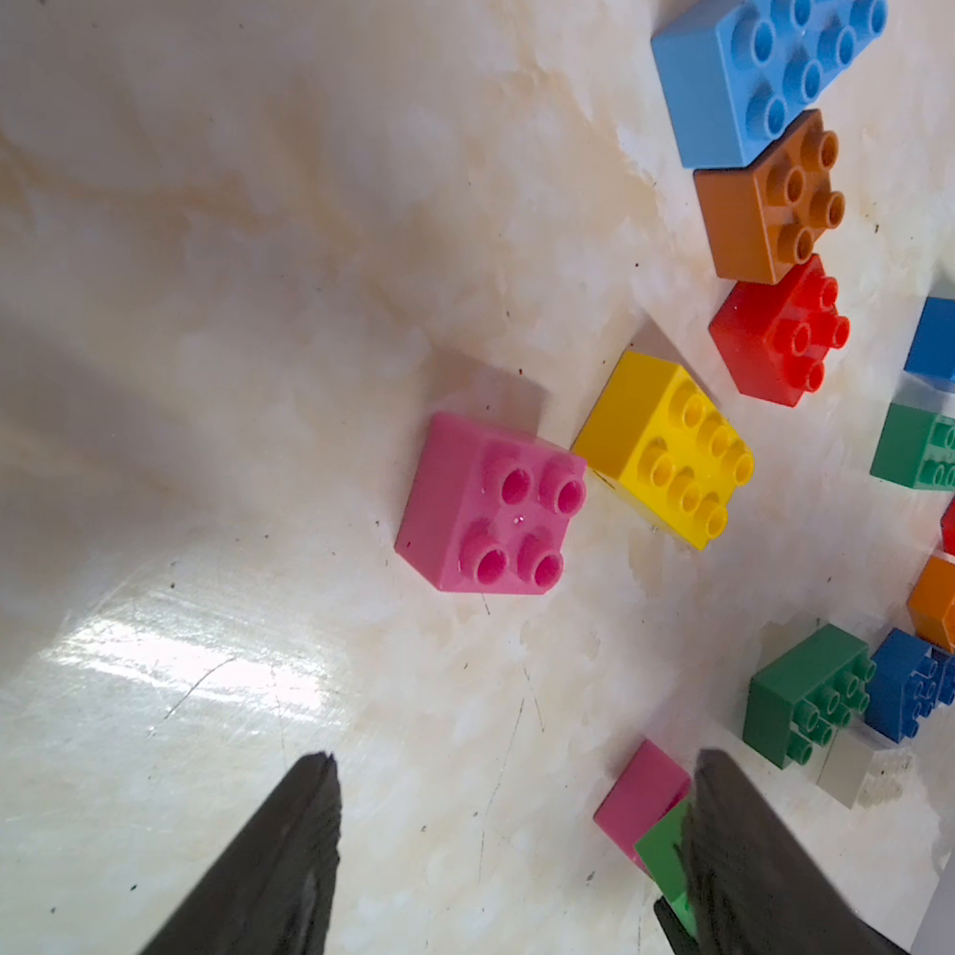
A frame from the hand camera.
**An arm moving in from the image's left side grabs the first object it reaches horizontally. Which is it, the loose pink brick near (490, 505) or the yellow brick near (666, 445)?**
the loose pink brick

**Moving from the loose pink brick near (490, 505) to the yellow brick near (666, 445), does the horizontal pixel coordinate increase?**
yes

